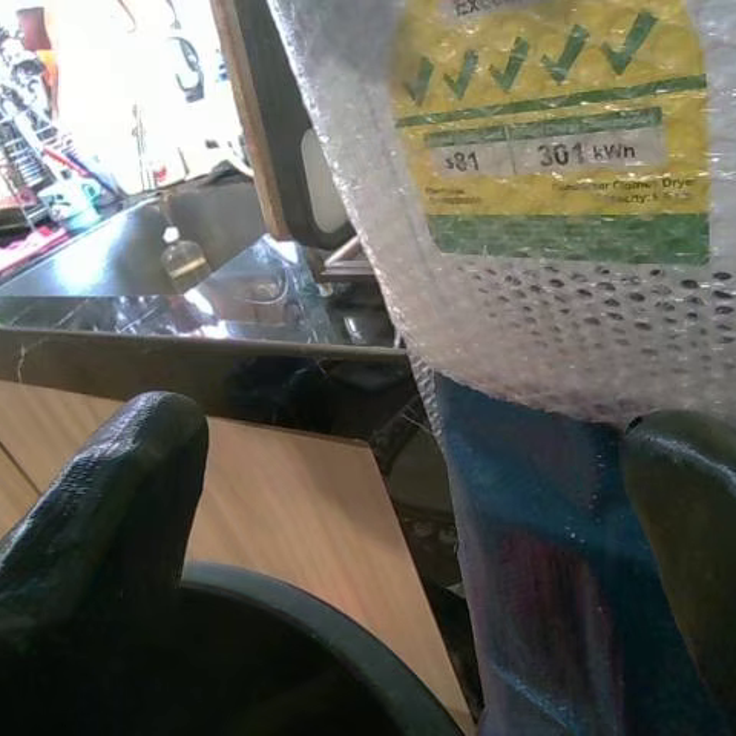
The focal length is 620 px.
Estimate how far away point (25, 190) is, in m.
1.302
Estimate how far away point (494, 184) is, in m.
0.161
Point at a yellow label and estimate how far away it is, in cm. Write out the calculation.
Pixel: (551, 115)
Opposite edges: (400, 131), (707, 131)
Apparent size = 707 − 400 = 307 px
Real size ≈ 7.5 cm
Distance from the camera = focal length × real size ÷ apparent size = 620 × 7.5 ÷ 307 = 15.1 cm
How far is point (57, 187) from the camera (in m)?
1.291
